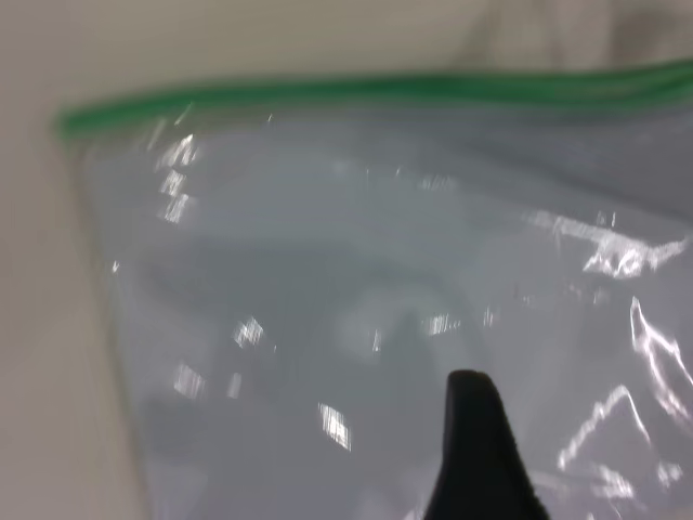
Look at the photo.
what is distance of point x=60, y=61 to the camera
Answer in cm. Roughly 30.3 centimeters from the viewpoint.
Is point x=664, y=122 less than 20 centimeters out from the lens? No
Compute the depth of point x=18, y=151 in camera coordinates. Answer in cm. It's roughly 30.6 centimeters from the lens.
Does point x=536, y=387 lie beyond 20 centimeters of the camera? Yes
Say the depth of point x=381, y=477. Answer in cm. That's 32.3 centimeters.
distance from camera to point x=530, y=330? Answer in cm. Maybe 33.3 centimeters.
